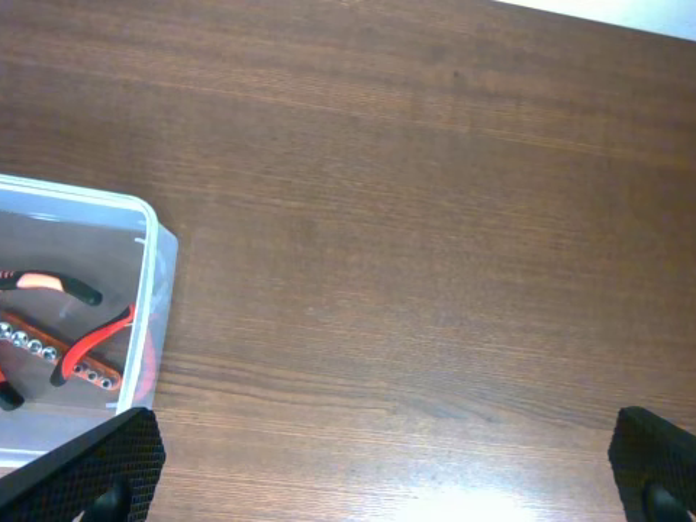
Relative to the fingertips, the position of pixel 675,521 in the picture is lower.
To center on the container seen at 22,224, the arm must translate left.
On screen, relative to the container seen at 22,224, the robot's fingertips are lower.
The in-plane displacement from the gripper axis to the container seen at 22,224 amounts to 312 millimetres to the left and 68 millimetres down.
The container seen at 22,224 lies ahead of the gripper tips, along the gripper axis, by 306 millimetres.
